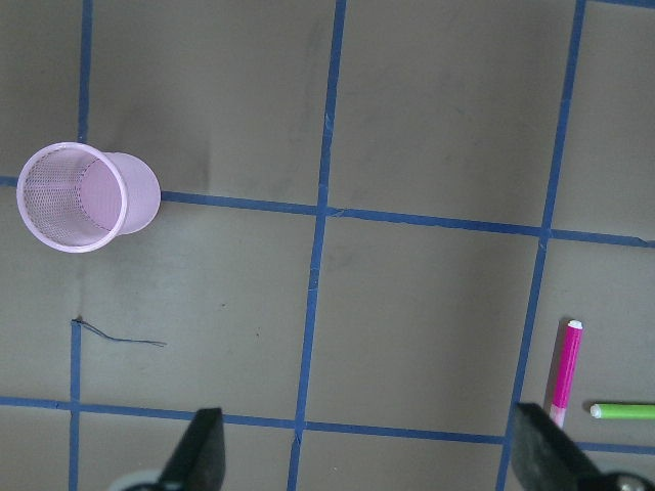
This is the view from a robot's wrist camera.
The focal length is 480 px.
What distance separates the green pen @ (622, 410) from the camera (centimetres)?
About 51.5 cm.
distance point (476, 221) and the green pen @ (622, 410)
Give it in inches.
About 10.5 in.
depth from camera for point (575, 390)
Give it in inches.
About 20.5 in.
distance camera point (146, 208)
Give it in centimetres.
About 44.4 cm.
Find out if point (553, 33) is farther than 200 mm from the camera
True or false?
True.
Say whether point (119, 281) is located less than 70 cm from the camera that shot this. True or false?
True.
